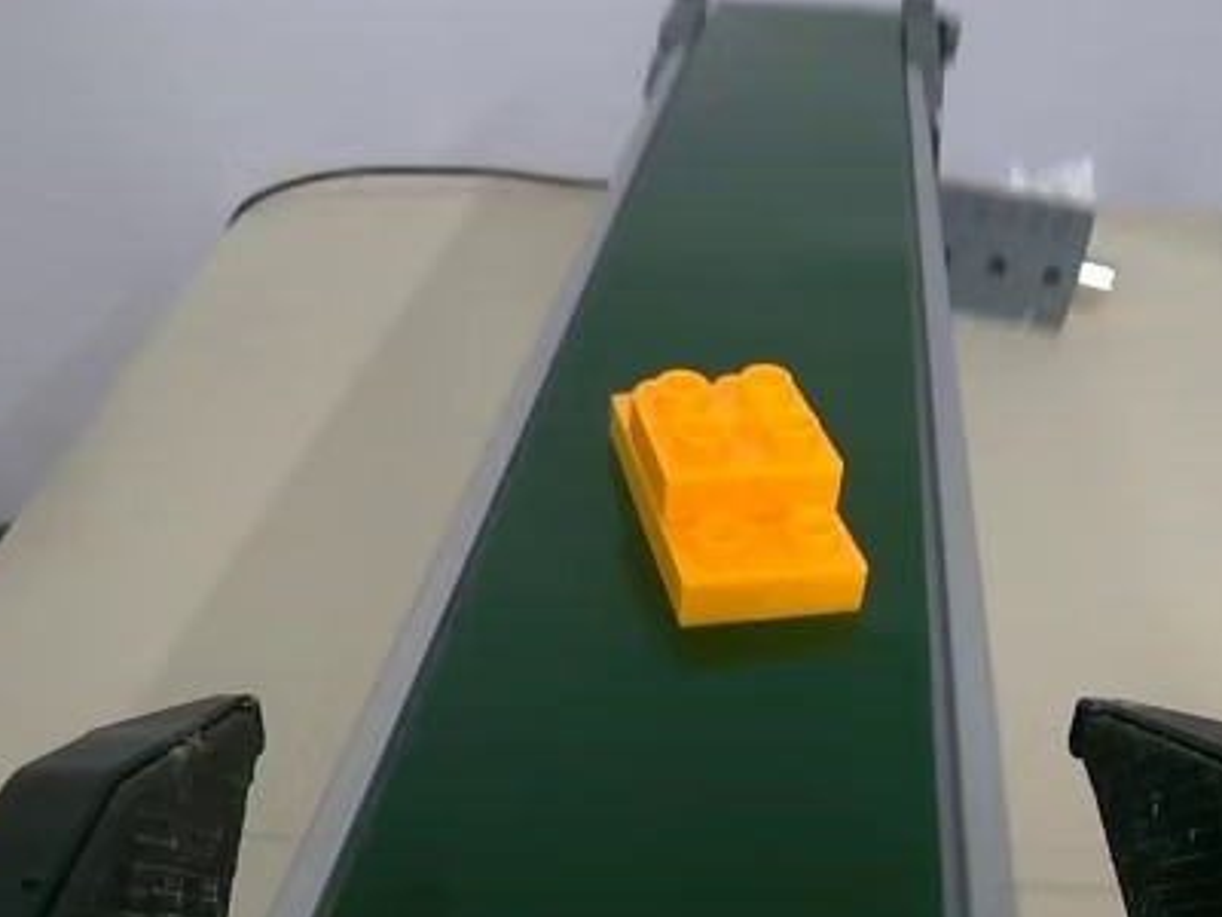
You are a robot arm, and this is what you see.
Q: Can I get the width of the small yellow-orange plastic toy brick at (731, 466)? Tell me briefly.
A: Roughly 33 mm.
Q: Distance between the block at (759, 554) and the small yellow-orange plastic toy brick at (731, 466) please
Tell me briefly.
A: About 17 mm.
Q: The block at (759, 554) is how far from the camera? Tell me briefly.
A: Roughly 194 mm.
